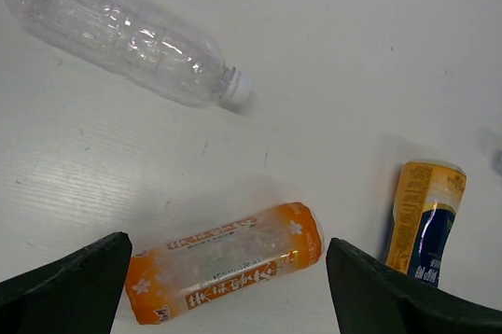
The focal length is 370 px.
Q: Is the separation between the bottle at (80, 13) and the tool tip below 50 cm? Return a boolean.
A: true
